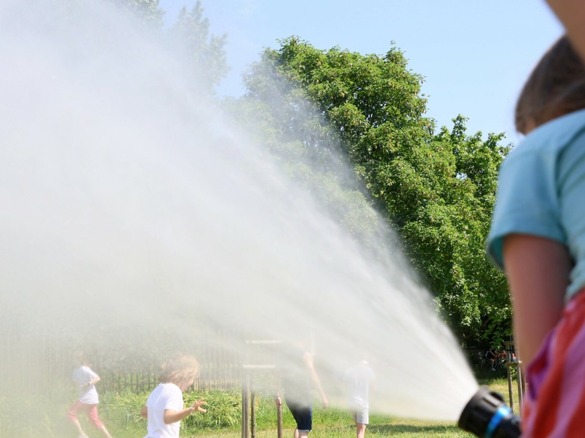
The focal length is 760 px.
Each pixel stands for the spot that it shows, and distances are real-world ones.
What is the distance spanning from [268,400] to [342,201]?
24.6ft

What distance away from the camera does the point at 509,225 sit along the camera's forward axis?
1100 mm

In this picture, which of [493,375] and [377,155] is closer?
[377,155]

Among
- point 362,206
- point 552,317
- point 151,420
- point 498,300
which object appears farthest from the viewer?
point 498,300

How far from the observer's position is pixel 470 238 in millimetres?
28103

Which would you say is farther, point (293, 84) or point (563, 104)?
point (293, 84)

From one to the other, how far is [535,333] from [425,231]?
979 inches

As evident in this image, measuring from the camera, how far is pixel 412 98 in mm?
27283

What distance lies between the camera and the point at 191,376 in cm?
745

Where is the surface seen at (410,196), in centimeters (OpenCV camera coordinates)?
(402, -76, 2605)

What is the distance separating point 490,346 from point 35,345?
26638 millimetres

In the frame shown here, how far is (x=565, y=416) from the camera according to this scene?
3.11ft

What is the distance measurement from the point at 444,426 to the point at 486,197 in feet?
51.9

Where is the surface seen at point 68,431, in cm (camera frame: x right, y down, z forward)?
(-464, 442, 1557)

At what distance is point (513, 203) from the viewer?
1.10m

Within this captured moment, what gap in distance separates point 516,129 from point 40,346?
1836cm

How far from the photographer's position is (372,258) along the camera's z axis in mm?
26197

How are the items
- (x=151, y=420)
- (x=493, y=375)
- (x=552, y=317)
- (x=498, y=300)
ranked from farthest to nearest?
(x=493, y=375) > (x=498, y=300) > (x=151, y=420) > (x=552, y=317)

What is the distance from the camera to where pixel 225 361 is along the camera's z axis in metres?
20.5

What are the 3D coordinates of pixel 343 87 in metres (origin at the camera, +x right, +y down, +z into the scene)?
(1.77, -4.61, 26.68)

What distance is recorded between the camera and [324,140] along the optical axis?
26.2 metres

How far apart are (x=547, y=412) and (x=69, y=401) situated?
1707 centimetres

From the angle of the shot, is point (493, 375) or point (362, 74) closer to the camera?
point (362, 74)
